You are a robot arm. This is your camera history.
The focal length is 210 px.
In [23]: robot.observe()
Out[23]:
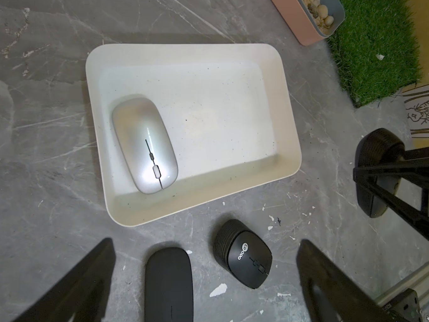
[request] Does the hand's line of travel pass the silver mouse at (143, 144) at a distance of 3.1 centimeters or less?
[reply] no
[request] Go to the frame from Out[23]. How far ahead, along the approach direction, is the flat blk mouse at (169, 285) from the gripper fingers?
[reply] roughly 8.1 centimeters
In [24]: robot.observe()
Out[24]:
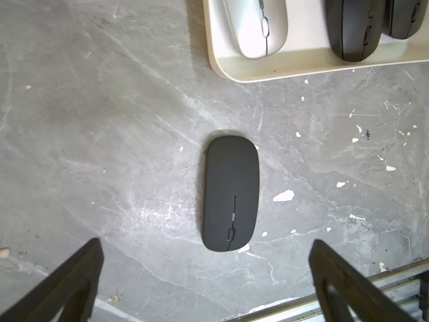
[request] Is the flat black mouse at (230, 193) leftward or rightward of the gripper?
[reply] right
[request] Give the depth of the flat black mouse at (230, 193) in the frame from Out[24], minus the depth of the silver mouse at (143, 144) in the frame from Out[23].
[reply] -5.0 centimeters
